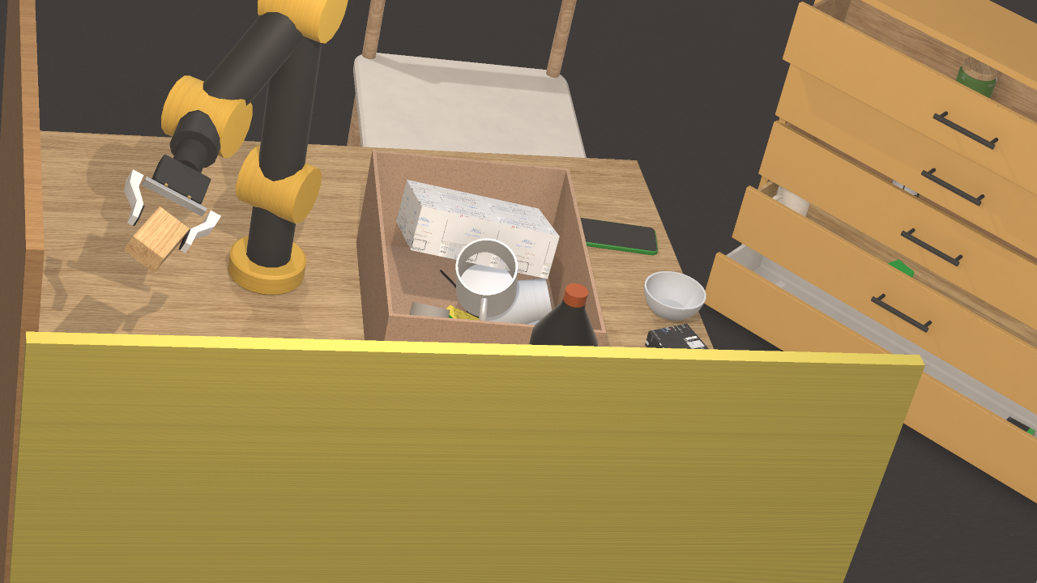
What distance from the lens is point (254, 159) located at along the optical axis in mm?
3118

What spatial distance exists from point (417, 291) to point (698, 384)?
79.1cm

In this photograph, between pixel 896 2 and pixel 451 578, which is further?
pixel 896 2

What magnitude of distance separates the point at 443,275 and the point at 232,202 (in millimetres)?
350

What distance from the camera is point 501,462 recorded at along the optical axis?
259.2 centimetres

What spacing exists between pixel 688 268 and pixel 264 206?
6.109ft

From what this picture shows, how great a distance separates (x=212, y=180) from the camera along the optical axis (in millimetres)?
3407

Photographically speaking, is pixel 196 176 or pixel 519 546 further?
pixel 196 176

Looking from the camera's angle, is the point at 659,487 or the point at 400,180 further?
the point at 400,180

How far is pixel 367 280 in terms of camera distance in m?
3.180

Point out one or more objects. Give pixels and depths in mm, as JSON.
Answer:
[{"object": "block", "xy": [156, 239], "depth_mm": 2781}]

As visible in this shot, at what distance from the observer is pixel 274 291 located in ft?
10.474

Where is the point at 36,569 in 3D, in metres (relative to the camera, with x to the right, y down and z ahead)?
(-0.562, 0.325, 2.556)

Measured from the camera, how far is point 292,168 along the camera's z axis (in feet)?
10.154

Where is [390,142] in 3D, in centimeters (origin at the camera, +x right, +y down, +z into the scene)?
(-24.4, -28.2, 416.4)

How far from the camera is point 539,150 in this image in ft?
13.917

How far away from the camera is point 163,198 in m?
3.343

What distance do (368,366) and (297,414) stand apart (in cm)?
10.2
